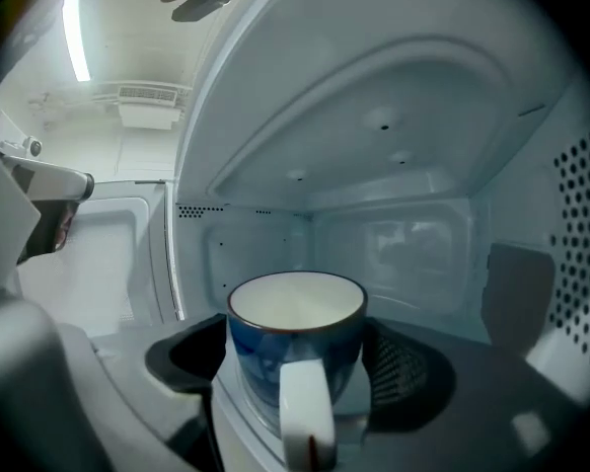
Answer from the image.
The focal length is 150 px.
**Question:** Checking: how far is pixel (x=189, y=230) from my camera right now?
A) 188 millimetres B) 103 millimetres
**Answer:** A

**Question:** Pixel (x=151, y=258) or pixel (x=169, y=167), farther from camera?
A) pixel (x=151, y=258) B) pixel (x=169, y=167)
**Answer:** B

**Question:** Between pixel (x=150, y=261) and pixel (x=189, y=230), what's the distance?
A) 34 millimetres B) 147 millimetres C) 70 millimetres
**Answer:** C

